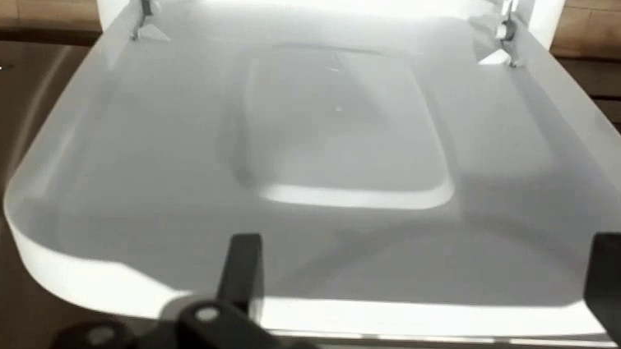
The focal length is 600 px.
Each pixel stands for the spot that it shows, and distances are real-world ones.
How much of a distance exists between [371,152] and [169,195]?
10.6cm

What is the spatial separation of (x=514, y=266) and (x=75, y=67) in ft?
2.28

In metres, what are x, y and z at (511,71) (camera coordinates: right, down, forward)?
(0.129, -0.066, 0.391)

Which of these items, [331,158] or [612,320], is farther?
[331,158]

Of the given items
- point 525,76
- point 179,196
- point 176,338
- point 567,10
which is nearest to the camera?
point 176,338

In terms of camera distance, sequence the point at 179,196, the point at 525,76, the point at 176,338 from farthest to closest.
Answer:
the point at 525,76
the point at 179,196
the point at 176,338

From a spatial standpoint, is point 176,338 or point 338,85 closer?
point 176,338

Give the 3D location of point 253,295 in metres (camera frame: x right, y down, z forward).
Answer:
(-0.012, 0.026, 0.130)

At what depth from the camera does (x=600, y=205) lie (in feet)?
0.92

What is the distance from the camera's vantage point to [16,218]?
226 mm

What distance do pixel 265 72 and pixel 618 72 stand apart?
28.33 inches

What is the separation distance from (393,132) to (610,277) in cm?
19.1

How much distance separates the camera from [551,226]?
274 mm

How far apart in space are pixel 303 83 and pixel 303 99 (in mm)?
20

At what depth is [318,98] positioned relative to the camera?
356 mm

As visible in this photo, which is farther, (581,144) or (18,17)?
(18,17)

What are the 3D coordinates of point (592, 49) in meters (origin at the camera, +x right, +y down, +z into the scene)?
(0.457, -0.202, 0.985)

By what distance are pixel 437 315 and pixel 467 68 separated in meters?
0.22

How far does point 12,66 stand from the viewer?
0.79 m

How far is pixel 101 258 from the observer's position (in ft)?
0.73

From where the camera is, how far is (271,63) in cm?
38.6

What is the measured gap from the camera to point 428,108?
353 millimetres

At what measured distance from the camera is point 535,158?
0.32 m
